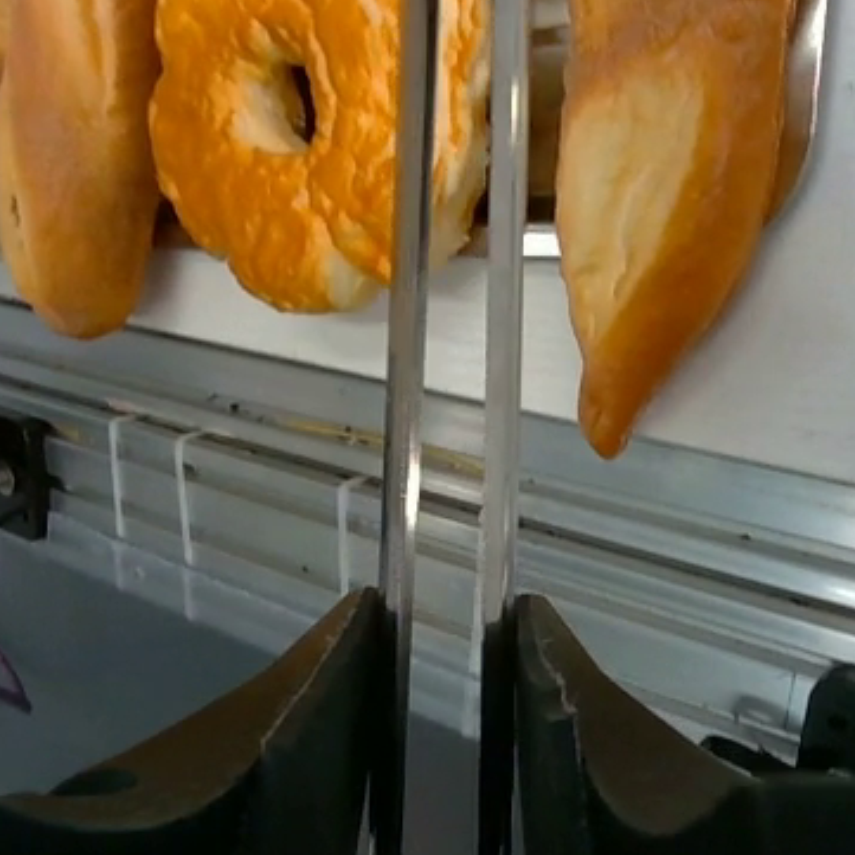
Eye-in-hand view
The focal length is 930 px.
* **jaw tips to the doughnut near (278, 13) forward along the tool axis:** 21.9 cm.
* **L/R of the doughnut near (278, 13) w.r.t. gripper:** Left.
